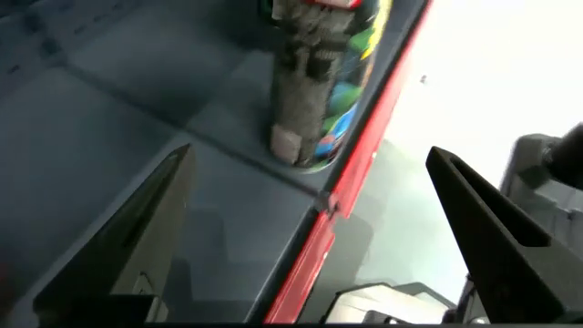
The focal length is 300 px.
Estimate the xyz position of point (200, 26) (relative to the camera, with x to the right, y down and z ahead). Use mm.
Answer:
(-104, -165, 346)

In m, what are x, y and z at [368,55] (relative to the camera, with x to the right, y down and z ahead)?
(0.045, -0.067, 0.175)

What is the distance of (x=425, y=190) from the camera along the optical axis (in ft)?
4.189

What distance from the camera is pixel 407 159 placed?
135.4 cm

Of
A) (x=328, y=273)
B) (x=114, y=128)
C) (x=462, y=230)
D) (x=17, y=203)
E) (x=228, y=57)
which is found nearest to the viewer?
(x=462, y=230)

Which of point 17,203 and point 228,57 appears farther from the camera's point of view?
point 228,57

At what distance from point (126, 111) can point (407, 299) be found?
0.901m

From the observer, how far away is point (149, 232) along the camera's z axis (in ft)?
0.270

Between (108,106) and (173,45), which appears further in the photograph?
(173,45)

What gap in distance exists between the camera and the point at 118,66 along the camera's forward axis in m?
0.301

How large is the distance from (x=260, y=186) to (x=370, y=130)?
12.4cm

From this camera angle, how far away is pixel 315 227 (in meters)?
0.239

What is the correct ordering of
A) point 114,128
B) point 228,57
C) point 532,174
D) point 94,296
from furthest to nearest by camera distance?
point 532,174
point 228,57
point 114,128
point 94,296

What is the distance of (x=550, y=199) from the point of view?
430 millimetres

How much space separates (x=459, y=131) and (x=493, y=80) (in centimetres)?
48.4

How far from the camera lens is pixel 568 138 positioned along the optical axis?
42.4 cm

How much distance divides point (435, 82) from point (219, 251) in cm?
174.7

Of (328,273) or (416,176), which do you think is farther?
(416,176)

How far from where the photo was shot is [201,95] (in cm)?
29.3

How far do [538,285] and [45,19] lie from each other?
38.5 centimetres

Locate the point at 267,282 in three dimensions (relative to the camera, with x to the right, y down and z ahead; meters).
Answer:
(-0.016, 0.078, 0.209)

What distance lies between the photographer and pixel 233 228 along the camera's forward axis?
0.748 feet

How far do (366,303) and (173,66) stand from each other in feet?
2.667
